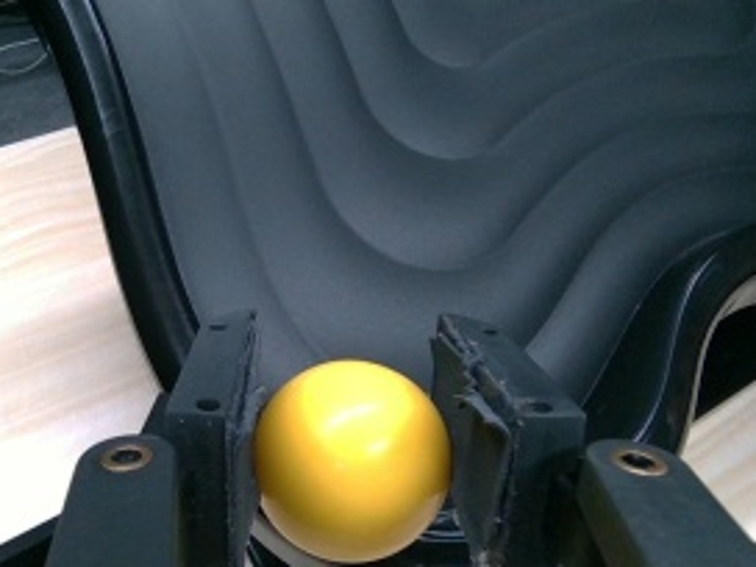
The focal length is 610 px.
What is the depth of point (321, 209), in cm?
16.5
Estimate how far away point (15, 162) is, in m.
0.350
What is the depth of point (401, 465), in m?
0.085
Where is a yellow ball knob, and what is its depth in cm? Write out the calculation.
Pixel: (348, 459)
Endpoints: (351, 359), (351, 562)
Apparent size = 562 - 359 = 203 px
Physical size ~ 3.0 cm
Distance from the camera = focal length * physical size / apparent size = 610 * 3.0 / 203 = 9.0 cm
